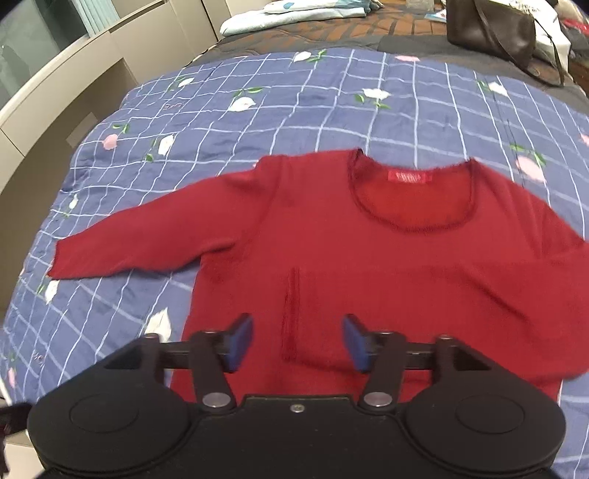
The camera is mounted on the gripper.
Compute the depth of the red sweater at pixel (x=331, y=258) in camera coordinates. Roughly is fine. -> I'd estimate 27cm.
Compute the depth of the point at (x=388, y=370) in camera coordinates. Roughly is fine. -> I'd estimate 7cm.
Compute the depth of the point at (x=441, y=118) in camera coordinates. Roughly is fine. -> I'd estimate 35cm.
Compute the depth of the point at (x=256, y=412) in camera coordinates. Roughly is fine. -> I'd estimate 5cm.
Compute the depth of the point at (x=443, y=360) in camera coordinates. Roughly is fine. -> I'd estimate 7cm.
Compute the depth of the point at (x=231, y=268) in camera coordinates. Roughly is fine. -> I'd estimate 29cm.
